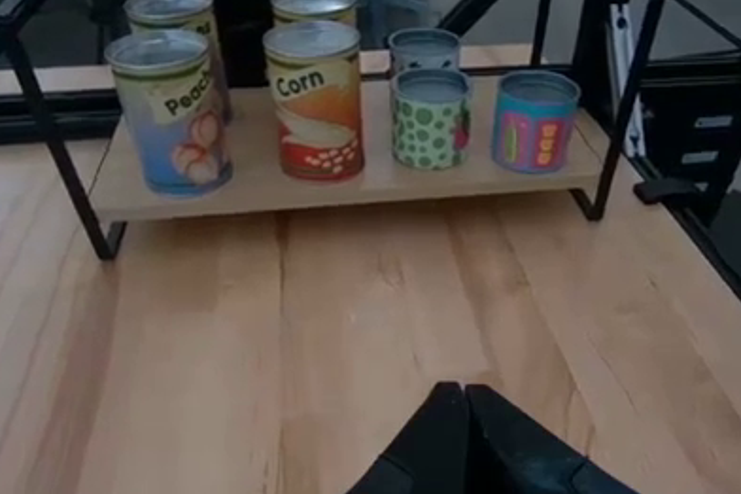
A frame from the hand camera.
the peach can near (169,112) depth value (centimeters): 42.1
the corn can near (312,95) measured width (centimeters): 6.3
nearer to lens (the corn can near (312,95) / the shelf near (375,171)): corn can
physical length of the peach can near (169,112) (centimeters): 11.5
the peach can near (169,112) - width (centimeters): 6.7
longest side of the corn can near (312,95) (centimeters): 11.2
